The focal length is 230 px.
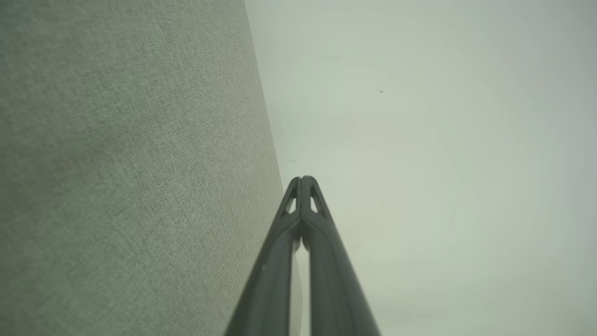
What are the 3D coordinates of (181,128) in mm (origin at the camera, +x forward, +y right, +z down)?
(189, -100, -42)

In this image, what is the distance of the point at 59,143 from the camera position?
10.6 cm

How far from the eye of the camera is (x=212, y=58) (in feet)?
0.810

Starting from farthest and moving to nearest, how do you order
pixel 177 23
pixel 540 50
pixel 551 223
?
pixel 551 223, pixel 540 50, pixel 177 23

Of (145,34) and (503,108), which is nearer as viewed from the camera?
(145,34)

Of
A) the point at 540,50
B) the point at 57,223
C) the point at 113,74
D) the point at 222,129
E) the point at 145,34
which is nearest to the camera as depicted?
the point at 57,223

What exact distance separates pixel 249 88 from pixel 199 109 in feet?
0.566

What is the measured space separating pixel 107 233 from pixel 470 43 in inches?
23.70

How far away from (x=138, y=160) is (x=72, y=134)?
40 mm

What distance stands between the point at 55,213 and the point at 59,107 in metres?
0.052

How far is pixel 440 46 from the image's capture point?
431mm

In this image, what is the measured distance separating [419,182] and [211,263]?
51.2cm

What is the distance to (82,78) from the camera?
4.53 inches

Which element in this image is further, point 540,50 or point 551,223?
point 551,223

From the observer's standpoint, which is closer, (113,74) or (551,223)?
(113,74)

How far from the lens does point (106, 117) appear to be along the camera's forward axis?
0.420ft

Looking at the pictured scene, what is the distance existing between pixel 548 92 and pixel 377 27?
36.9 cm

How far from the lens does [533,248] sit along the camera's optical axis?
589 millimetres

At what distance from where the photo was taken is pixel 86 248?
0.118 meters

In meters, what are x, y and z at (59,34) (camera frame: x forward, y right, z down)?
(0.104, -0.121, -0.073)

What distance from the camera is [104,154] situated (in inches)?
5.01

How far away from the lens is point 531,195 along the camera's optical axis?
531mm

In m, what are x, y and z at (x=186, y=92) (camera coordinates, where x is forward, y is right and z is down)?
(0.196, -0.100, -0.076)
